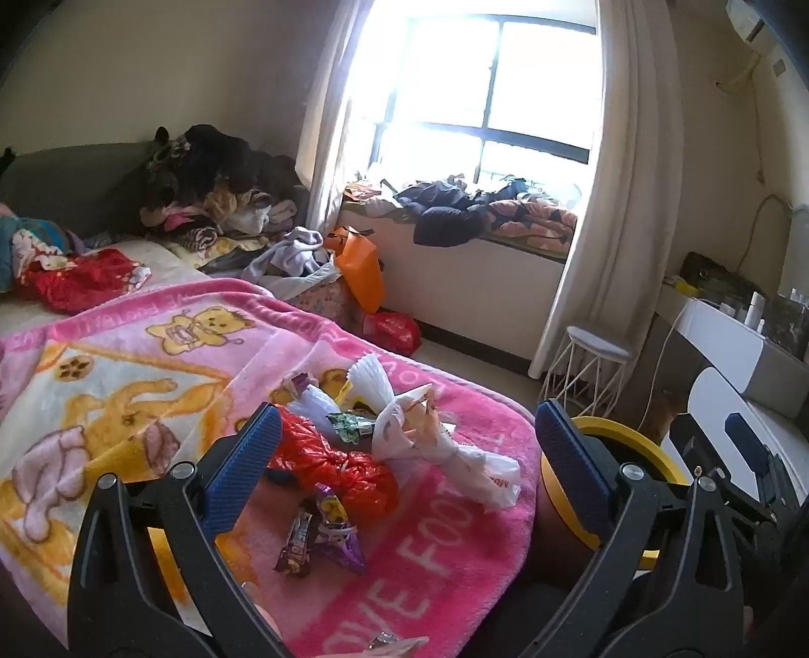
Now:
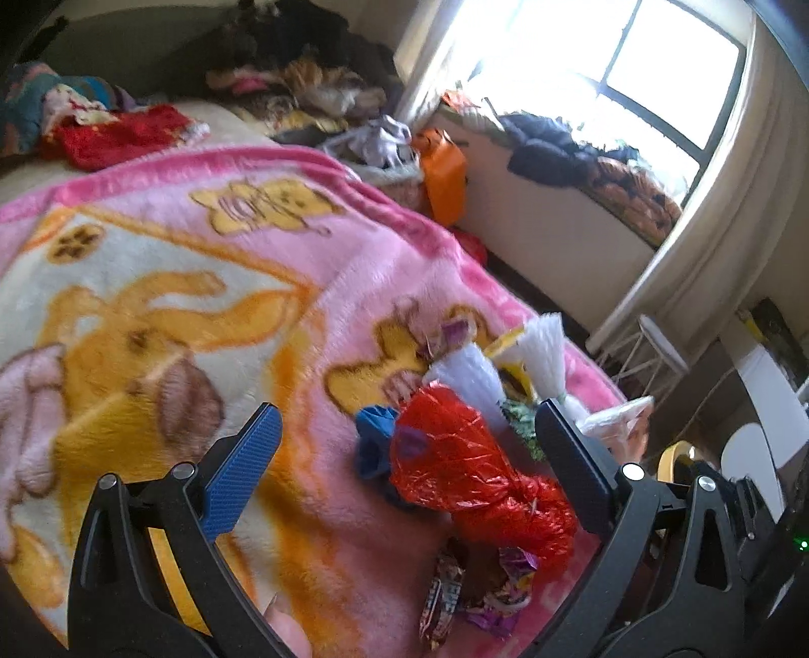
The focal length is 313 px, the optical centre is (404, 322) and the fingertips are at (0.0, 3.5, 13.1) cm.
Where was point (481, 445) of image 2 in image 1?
[305, 434]
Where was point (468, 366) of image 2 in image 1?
[311, 399]
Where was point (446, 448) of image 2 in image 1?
[286, 438]
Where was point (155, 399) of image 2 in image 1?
[143, 442]
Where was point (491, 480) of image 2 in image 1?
[312, 452]
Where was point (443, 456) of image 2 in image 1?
[283, 443]
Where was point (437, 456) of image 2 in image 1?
[280, 443]
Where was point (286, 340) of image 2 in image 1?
[211, 405]
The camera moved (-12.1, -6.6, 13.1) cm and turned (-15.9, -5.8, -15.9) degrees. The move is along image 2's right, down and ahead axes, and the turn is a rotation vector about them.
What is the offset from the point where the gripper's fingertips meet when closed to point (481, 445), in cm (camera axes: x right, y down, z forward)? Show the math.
In image 1: (305, 434)
Lens distortion: too large to triangulate
Estimated depth ≈ 16.1 cm
Right of the camera ≈ 4.3 cm
Down from the camera ≈ 6.8 cm
Offset = (right, down, depth) − fingertips = (4.3, 6.8, 16.1) − (0.0, 3.5, 13.1) = (4.3, 3.3, 3.0) cm
Between the fingers? no
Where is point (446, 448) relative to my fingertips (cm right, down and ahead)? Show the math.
In image 1: (286, 438)
Lens distortion: too large to triangulate
Estimated depth ≈ 15.7 cm
Right of the camera ≈ 2.3 cm
Down from the camera ≈ 6.8 cm
Offset = (right, down, depth) − fingertips = (2.3, 6.8, 15.7) − (0.0, 3.5, 13.1) = (2.3, 3.3, 2.6) cm
Between the fingers? no
